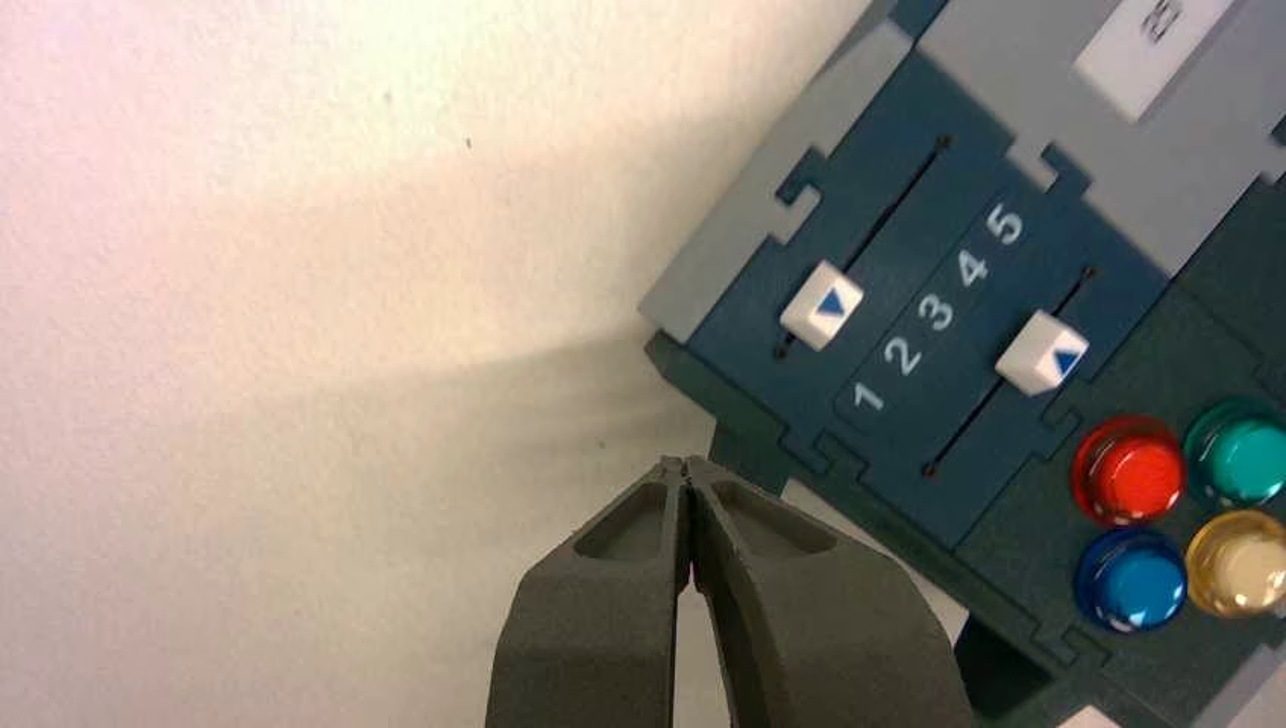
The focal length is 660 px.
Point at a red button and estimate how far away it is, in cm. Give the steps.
Position in the image: (1129, 472)
Edges: (1111, 417), (1139, 520)
Span in the image = sqrt((1139 - 1111)^2 + (520 - 417)^2) = 107 px
Real span ≈ 2.9 cm
Depth = focal length * real span / span in the image = 660 * 2.9 / 107 = 17.9 cm
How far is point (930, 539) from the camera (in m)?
0.19
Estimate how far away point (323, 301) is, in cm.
25.4
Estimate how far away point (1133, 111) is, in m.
0.18
